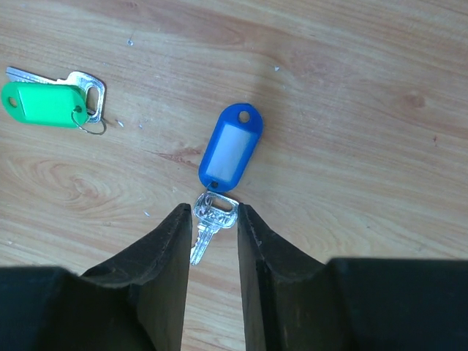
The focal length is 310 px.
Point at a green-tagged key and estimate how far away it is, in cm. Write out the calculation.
Position in the image: (40, 104)
Edge pixels: (43, 125), (46, 84)
Apparent size = √((46 - 43)² + (125 - 84)²) = 41 px
True size ≈ 2.1 cm
Distance = focal length · true size / apparent size = 310 · 2.1 / 41 = 15.9 cm
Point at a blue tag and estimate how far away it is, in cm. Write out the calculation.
Position in the image: (238, 129)
Edge pixels: (210, 190), (250, 104)
Apparent size = √((250 - 210)² + (190 - 104)²) = 95 px
True size ≈ 4.9 cm
Distance = focal length · true size / apparent size = 310 · 4.9 / 95 = 16.0 cm
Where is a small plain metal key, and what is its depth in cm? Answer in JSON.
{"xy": [216, 219], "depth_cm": 17.7}
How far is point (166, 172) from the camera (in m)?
0.171
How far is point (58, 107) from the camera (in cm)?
15.7
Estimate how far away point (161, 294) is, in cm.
7.0
